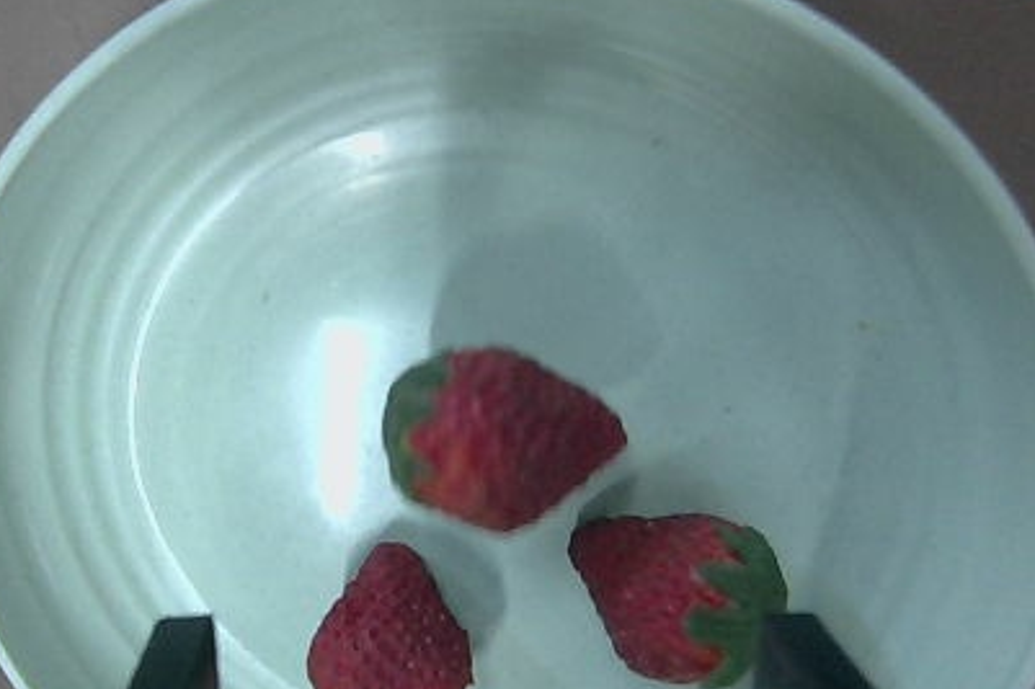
Could the robot's hand more easily wrap fully around the strawberry located at (491, 434) than around the plate located at (383, 148)?
1. no
2. yes
2. yes
Which item needs only a narrow doorway for the arm to carry it through, the strawberry located at (491, 434) or the plate located at (383, 148)?
1. the strawberry
2. the plate
1. the strawberry
